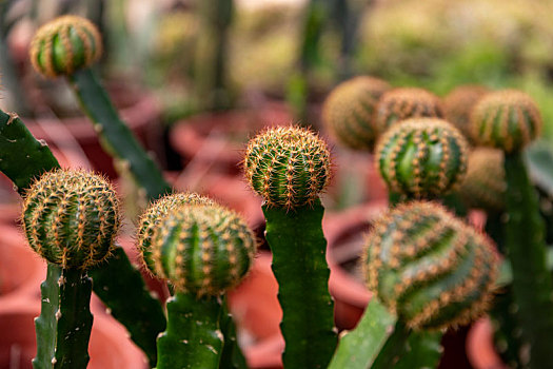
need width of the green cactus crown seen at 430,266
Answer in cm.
5.7 cm
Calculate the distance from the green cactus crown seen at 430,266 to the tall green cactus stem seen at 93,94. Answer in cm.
28.2 cm
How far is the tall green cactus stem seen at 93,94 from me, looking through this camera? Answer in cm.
59.7 cm
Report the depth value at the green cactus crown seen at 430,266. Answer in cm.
39.5 cm
